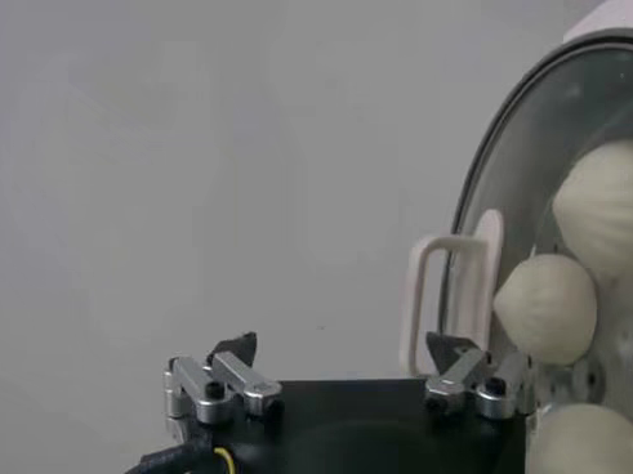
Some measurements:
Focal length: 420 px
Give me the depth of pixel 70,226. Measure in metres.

About 0.548 m from the camera.

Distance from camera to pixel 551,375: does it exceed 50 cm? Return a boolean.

False

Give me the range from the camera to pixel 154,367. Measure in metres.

Approximately 0.540 m.

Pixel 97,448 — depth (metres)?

It's about 0.541 m away.

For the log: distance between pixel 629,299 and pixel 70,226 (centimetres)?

About 59.1 cm.

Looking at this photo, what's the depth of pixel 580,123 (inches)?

It's about 10.5 in away.

